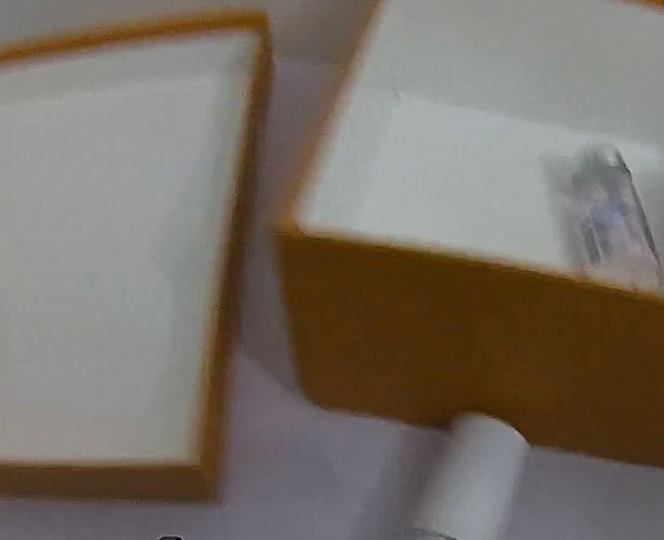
Measured from the camera, pixel (377, 245) is 8.2in away.
The camera depth at pixel (98, 397) is 11.4in.
Pixel (326, 158) appears at a camera distance of 10.0in.
